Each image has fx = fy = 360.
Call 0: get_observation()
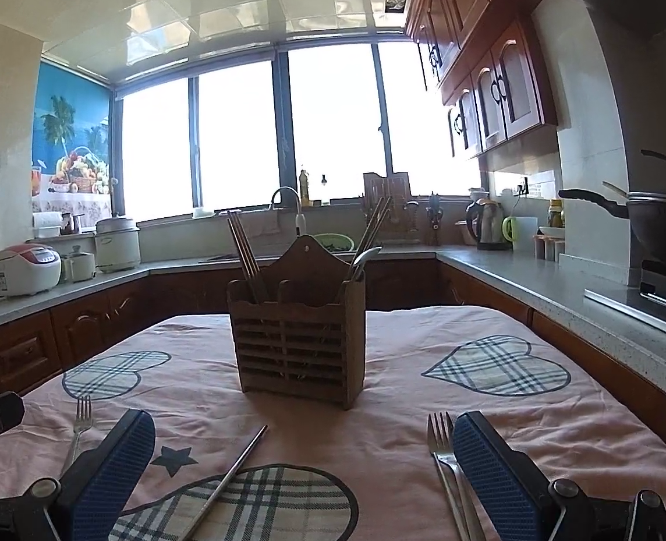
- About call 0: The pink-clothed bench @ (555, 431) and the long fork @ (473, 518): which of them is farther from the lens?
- The pink-clothed bench
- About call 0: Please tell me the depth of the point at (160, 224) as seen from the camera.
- 2310 mm
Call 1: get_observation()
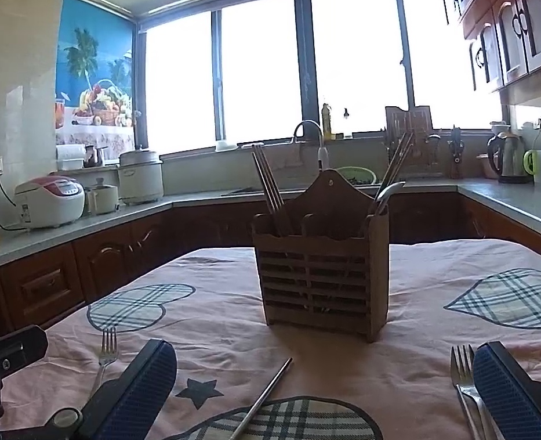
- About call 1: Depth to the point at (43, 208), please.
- 1292 mm
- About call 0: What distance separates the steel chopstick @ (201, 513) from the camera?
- 204 mm
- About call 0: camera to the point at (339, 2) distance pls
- 1713 mm
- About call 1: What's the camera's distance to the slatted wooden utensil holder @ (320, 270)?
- 390 mm
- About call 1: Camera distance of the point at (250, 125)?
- 2475 mm
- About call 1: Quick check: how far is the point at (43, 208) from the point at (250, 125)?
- 1563 mm
